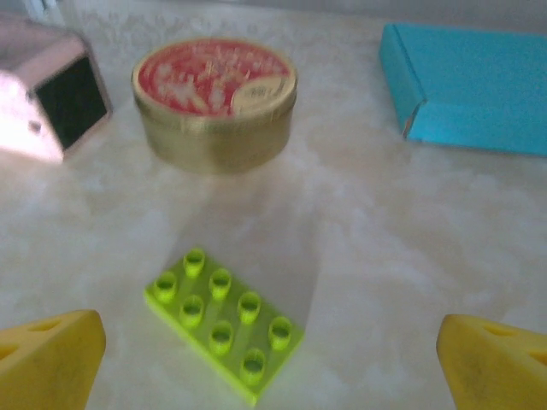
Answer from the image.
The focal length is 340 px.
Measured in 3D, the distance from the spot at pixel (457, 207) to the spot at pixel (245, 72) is 15.0 centimeters.
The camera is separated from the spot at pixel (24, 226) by 16.9 centimeters.
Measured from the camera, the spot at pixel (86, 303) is 14.6 centimeters away.
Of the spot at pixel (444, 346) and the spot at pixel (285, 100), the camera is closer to the spot at pixel (444, 346).
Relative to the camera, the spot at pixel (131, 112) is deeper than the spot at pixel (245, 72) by 3.1 centimeters.
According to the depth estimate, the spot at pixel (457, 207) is 19.5 centimeters from the camera.
